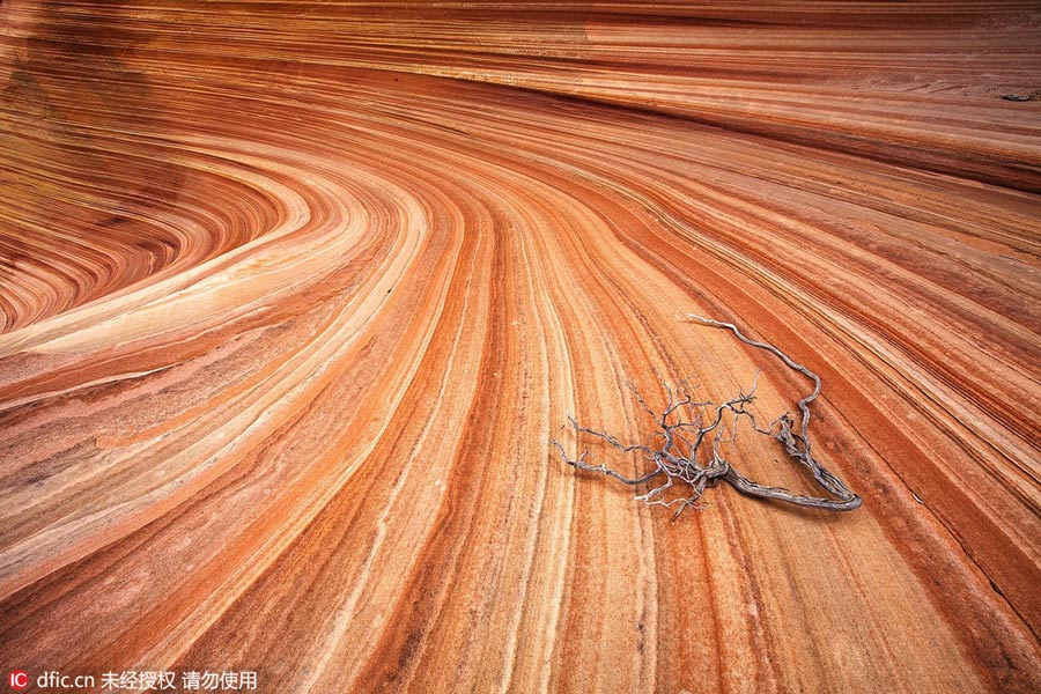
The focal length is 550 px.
1. Looking at this photo, is the spot at (138, 456) farther from the camera than the spot at (282, 567)?
Yes
2. Guess how far the twisted driftwood @ (707, 441) is from the lens.
About 1.58 metres
3. How much is the distance from the spot at (282, 567) to the twisted driftwood @ (707, 441)?
About 1.17 metres
4. Is the spot at (990, 451) less than 0.7 metres out from the lens?
No
5. Would you say the spot at (179, 406) lies more than 3.3 metres from where the camera is?
No
6. How far apart are the spot at (179, 406) and the spot at (990, 451) in real space, point to point?
About 2.36 metres
